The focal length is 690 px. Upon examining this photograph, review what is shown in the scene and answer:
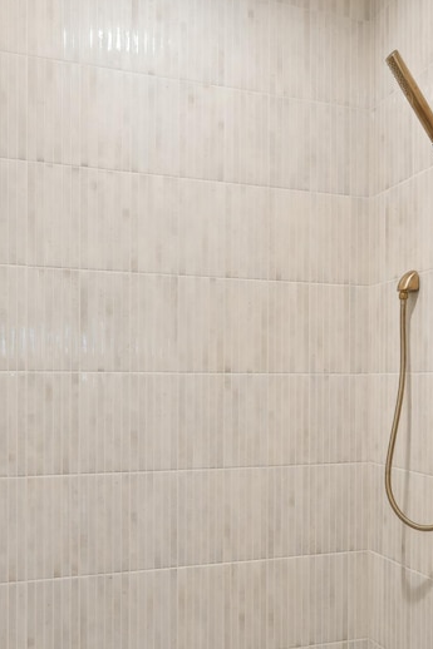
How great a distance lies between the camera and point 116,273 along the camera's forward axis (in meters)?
1.76

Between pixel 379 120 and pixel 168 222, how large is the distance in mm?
694

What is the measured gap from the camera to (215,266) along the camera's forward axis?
1844 mm

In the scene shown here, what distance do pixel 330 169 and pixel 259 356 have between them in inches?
22.7

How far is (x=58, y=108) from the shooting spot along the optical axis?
1748mm

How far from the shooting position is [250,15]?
1948 mm

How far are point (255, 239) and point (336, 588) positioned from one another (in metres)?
1.00

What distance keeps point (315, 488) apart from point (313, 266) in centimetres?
62

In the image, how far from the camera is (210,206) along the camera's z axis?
185 centimetres

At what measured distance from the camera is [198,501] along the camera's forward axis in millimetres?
1780

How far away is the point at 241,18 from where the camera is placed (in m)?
1.94

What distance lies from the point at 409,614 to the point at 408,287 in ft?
2.75

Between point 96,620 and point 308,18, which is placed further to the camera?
point 308,18

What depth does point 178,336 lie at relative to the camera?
5.89ft

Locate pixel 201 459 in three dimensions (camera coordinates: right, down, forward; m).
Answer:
(-0.04, 0.36, 1.79)

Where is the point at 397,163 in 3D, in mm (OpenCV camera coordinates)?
(489, -432, 1919)

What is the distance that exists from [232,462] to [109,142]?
2.89 ft

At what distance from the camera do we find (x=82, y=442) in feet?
5.56

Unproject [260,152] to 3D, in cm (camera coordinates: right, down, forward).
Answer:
(12, -46, 192)
